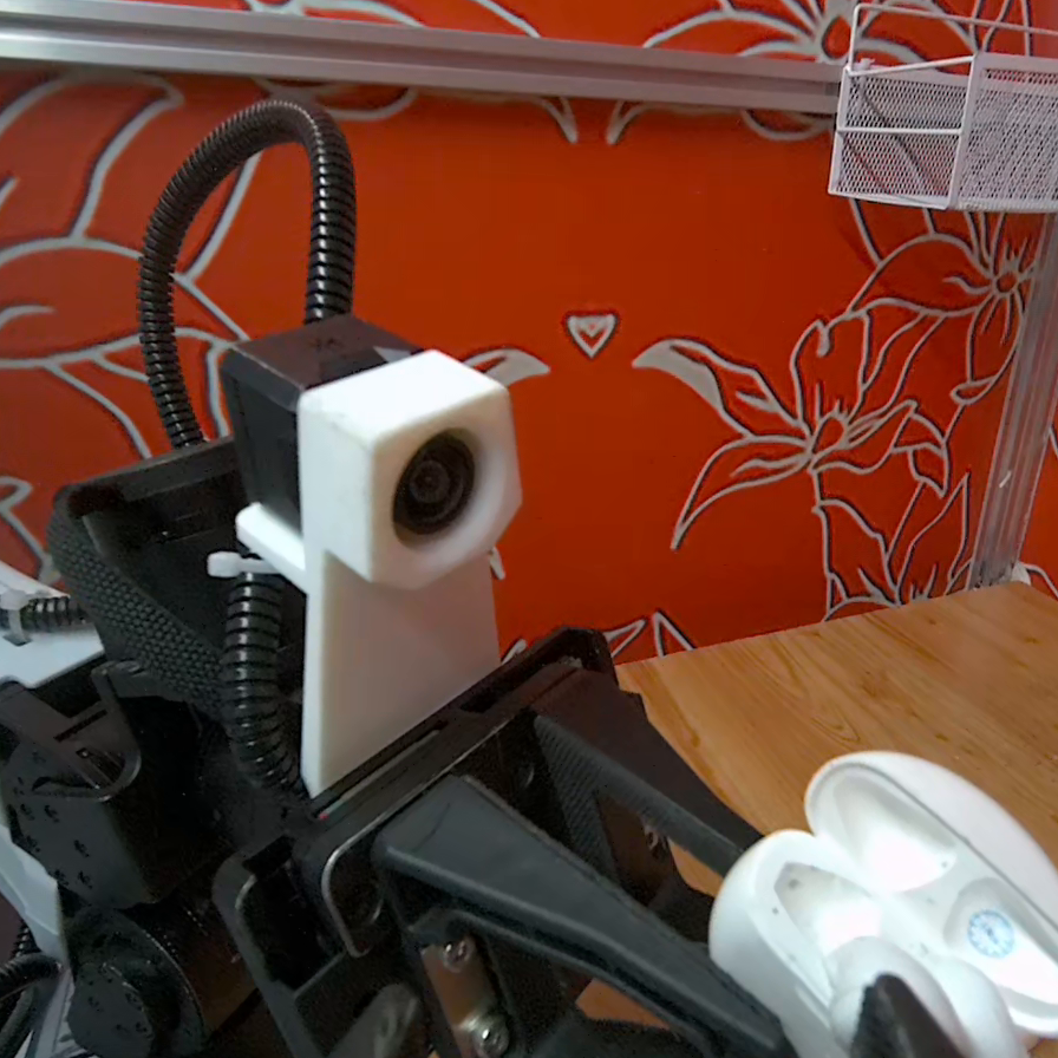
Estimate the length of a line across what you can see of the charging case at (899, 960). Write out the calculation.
Physical span ≈ 4.5 cm
Edge pixels: (788, 1033), (1051, 863)
Apparent span = √((1051 − 788)² + (1033 − 863)²) = 313 px
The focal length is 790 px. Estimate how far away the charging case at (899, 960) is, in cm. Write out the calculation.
Distance from the camera = focal length × physical span ÷ apparent span = 790 × 4.5 ÷ 313 = 11.4 cm
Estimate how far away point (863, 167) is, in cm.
61.3
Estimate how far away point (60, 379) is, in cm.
49.9
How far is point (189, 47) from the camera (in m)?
0.451
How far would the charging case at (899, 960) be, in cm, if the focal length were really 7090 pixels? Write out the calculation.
Distance from the camera = focal length × physical span ÷ apparent span = 7090 × 4.5 ÷ 313 = 101.9 cm
